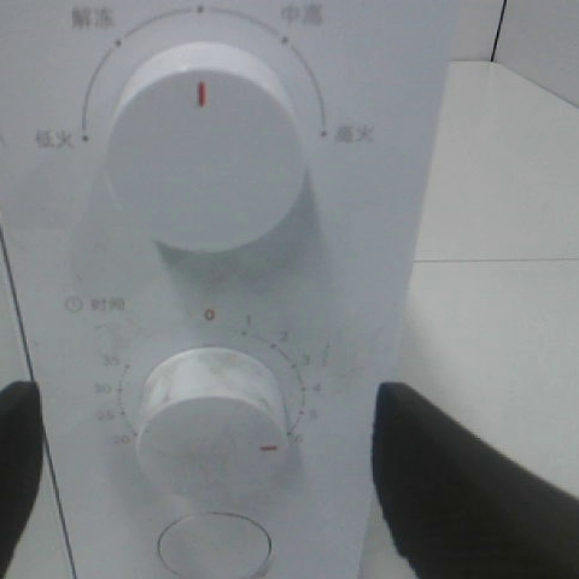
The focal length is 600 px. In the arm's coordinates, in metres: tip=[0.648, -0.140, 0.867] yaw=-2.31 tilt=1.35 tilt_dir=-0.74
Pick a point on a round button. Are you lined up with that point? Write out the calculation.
Round button: pixel (214, 548)
Spot straight below the gripper: below the picture
Error right in the picture ≈ 0.003 m
Error up in the picture ≈ 0.032 m
Picture right, in the arm's axes = (cos(yaw), sin(yaw)) = (cos(-2.31), sin(-2.31)) = (-0.674, -0.739)
Picture up, in the arm's axes = (-sin(yaw), cos(yaw)) = (0.739, -0.674)
Move = error right * picture right + error up * picture up = 0.003 * (-0.674, -0.739) + 0.032 * (0.739, -0.674) = (0.022, -0.024) m
New position = tip + move = (0.648, -0.140) + (0.022, -0.024) = (0.670, -0.164) m
Distance to move = sqrt(0.022^2 + (-0.024)^2) = 0.033 m
Lined up (within 0.02 m)? 0.033 >= 0.02, so no
